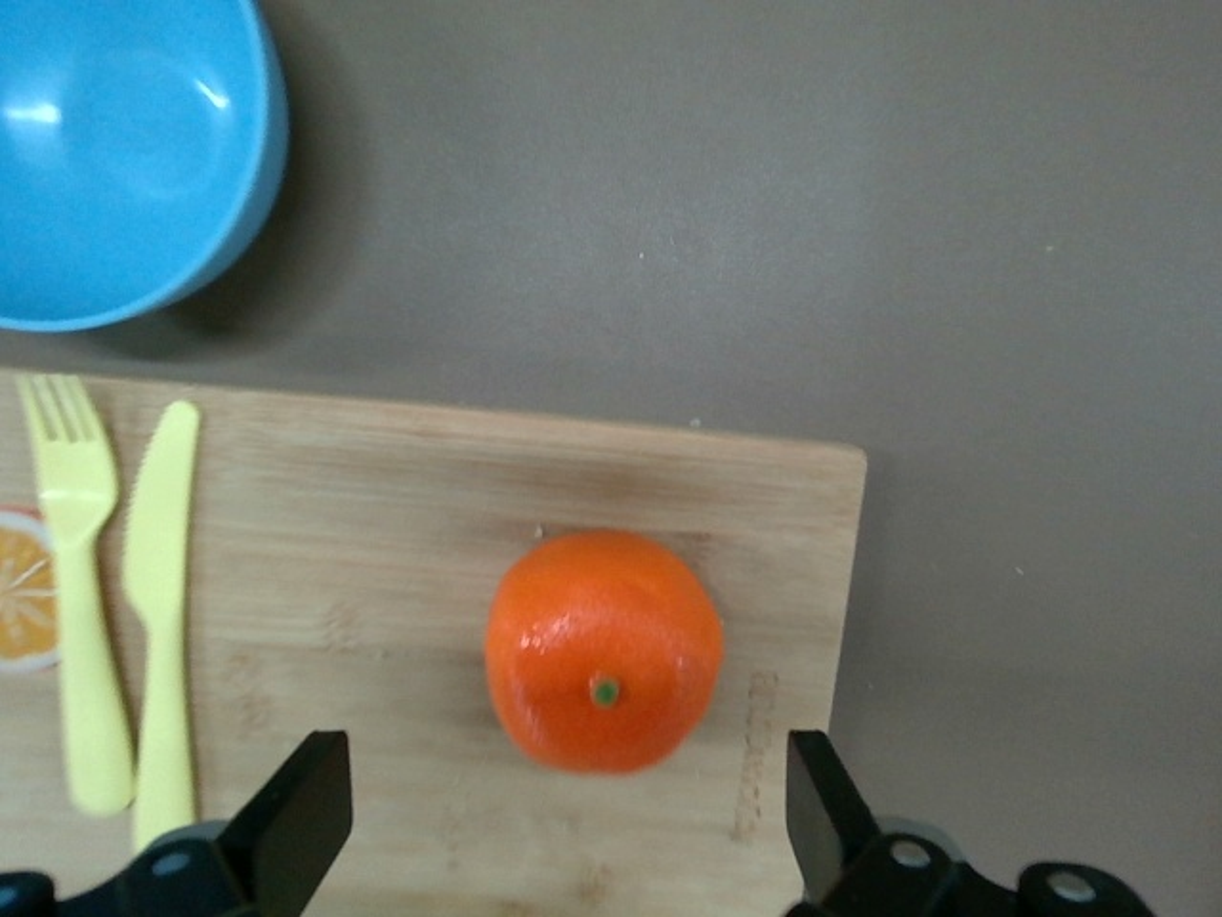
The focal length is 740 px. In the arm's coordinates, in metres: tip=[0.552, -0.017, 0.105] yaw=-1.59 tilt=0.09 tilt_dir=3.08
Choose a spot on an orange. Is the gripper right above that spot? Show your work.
Orange: at (606, 652)
Going straight down, the gripper lands at: (581, 657)
Gap right in the picture: about 0.007 m
Gap up in the picture: about 0.001 m
Picture right, in the arm's axes = (cos(yaw), sin(yaw)) = (cos(-1.59), sin(-1.59)) = (-0.019, -1.000)
Picture up, in the arm's axes = (-sin(yaw), cos(yaw)) = (1.000, -0.019)
Move = gap right * picture right + gap up * picture up = 0.007 * (-0.019, -1.000) + 0.001 * (1.000, -0.019) = (0.001, -0.007) m
New position = tip + move = (0.552, -0.017) + (0.001, -0.007) = (0.553, -0.024) m
Length of the move = sqrt(0.001^2 + (-0.007)^2) = 0.007 m
Lined up (within 0.02 m)? 0.007 < 0.02, so yes
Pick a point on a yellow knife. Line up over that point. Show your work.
Yellow knife: at (165, 595)
Going straight down, the gripper lands at: (581, 657)
Gap right in the picture: about -0.149 m
Gap up in the picture: about 0.002 m
Picture right, in the arm's axes = (cos(yaw), sin(yaw)) = (cos(-1.59), sin(-1.59)) = (-0.019, -1.000)
Picture up, in the arm's axes = (-sin(yaw), cos(yaw)) = (1.000, -0.019)
Move = gap right * picture right + gap up * picture up = -0.149 * (-0.019, -1.000) + 0.002 * (1.000, -0.019) = (0.005, 0.149) m
New position = tip + move = (0.552, -0.017) + (0.005, 0.149) = (0.557, 0.132) m
Length of the move = sqrt(0.005^2 + 0.149^2) = 0.149 m
Already lined up (within 0.02 m)? 0.149 >= 0.02, so no
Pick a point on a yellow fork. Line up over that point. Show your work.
Yellow fork: at (73, 574)
Going straight down, the gripper lands at: (581, 657)
Gap right in the picture: about -0.177 m
Gap up in the picture: about 0.012 m
Picture right, in the arm's axes = (cos(yaw), sin(yaw)) = (cos(-1.59), sin(-1.59)) = (-0.019, -1.000)
Picture up, in the arm's axes = (-sin(yaw), cos(yaw)) = (1.000, -0.019)
Move = gap right * picture right + gap up * picture up = -0.177 * (-0.019, -1.000) + 0.012 * (1.000, -0.019) = (0.015, 0.177) m
New position = tip + move = (0.552, -0.017) + (0.015, 0.177) = (0.567, 0.160) m
Length of the move = sqrt(0.015^2 + 0.177^2) = 0.178 m
Already lined up (within 0.02 m)? 0.178 >= 0.02, so no
